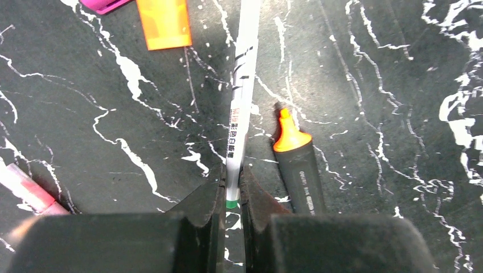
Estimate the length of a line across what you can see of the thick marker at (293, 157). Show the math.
Actual span ≈ 2.6 cm
Edge pixels: (277, 161), (314, 154)
Span in the image = √((314 - 277)² + (161 - 154)²) = 38 px
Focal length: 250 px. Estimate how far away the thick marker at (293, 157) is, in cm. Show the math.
Distance from the camera = focal length × actual span / span in the image = 250 × 2.6 / 38 = 17.1 cm
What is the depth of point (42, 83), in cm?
15.7
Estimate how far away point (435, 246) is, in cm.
23.5
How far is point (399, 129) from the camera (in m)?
0.19
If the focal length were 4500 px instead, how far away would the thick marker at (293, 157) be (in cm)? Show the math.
Distance from the camera = focal length × actual span / span in the image = 4500 × 2.6 / 38 = 307.9 cm
